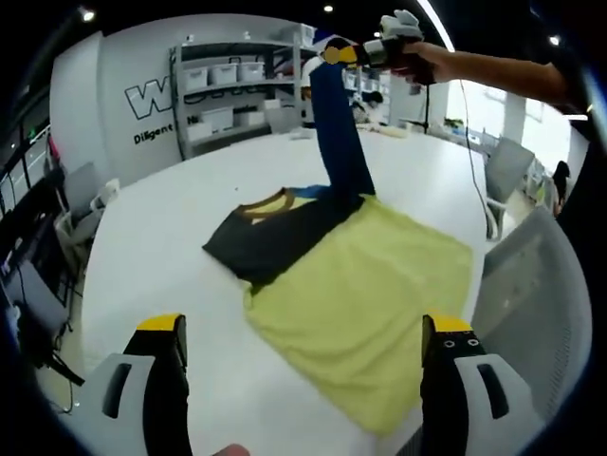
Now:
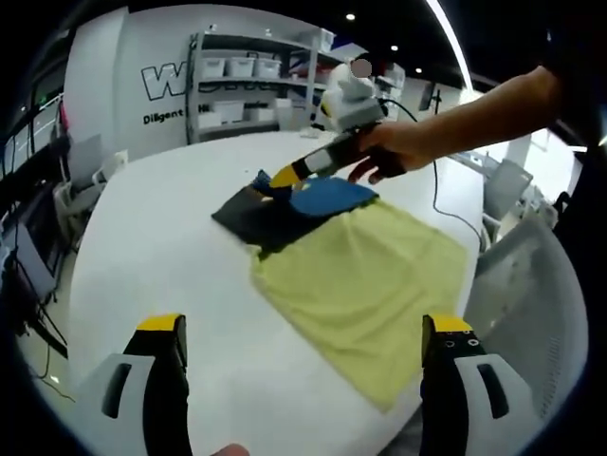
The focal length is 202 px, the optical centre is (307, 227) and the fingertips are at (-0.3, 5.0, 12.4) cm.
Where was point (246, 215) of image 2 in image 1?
[237, 243]
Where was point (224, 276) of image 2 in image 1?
[219, 316]
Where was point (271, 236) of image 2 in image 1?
[263, 265]
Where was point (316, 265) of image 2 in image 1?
[310, 294]
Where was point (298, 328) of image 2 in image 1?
[295, 367]
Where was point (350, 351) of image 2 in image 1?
[348, 386]
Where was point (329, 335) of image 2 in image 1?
[326, 371]
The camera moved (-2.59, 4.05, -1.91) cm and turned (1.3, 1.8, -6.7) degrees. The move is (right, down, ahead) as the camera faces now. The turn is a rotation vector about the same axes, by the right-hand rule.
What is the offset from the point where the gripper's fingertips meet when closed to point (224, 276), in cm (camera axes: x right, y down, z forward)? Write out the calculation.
In image 1: (219, 316)
Lens distortion: too large to triangulate
Estimated depth ≈ 23.3 cm
Right of the camera ≈ -10.5 cm
Down from the camera ≈ 6.2 cm
Offset = (right, down, depth) − fingertips = (-10.5, 6.2, 23.3) − (-0.3, 5.0, 12.4) = (-10.2, 1.2, 10.9) cm
Is that point where the fingertips would close? no
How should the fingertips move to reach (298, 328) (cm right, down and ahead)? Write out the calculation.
In image 1: (295, 367)
Lens distortion: too large to triangulate
Estimated depth ≈ 18.8 cm
Right of the camera ≈ -1.0 cm
Down from the camera ≈ 10.3 cm
Offset = (right, down, depth) − fingertips = (-1.0, 10.3, 18.8) − (-0.3, 5.0, 12.4) = (-0.7, 5.3, 6.4) cm
Is that point where the fingertips would close? no
